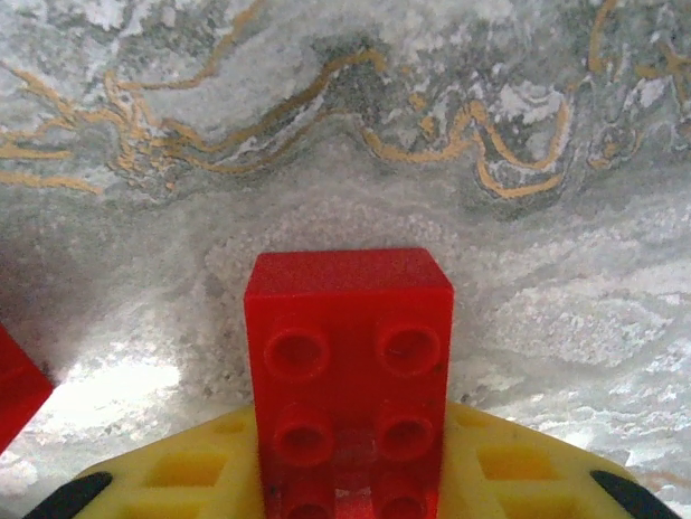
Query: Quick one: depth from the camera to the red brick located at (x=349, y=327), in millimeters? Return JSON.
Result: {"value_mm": 67}
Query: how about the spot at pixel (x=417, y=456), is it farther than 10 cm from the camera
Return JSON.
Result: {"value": false}
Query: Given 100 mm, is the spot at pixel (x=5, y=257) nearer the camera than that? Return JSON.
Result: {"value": true}
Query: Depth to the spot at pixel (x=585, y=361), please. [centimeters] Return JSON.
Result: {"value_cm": 9.9}
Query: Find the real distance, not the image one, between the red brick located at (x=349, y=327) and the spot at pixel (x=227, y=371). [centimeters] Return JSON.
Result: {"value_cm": 3.6}
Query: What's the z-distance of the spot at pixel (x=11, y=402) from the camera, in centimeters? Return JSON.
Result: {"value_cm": 7.6}
